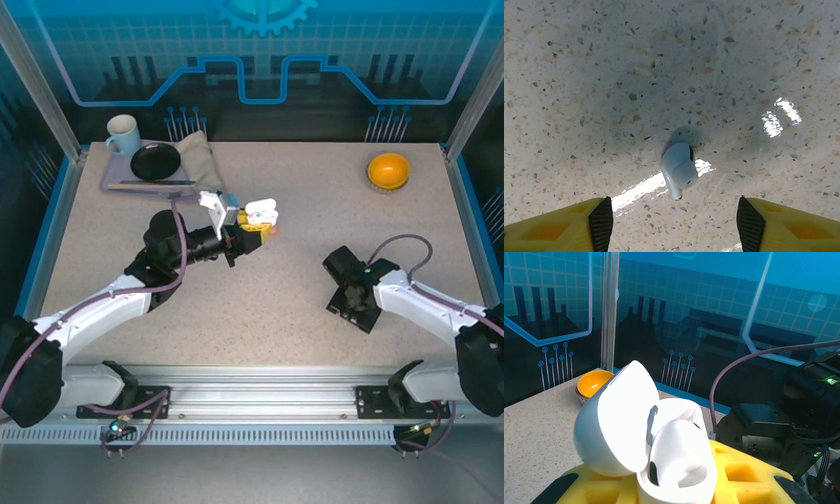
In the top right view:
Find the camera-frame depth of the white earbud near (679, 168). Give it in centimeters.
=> about 10.7 centimeters
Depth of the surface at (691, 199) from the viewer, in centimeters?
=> about 12.3 centimeters
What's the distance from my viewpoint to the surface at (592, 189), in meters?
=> about 0.124 meters
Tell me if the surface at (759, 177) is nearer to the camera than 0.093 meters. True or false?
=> false
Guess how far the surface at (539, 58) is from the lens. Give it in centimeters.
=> about 10.4 centimeters
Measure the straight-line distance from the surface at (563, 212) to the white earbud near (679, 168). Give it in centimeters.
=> about 5.1 centimeters
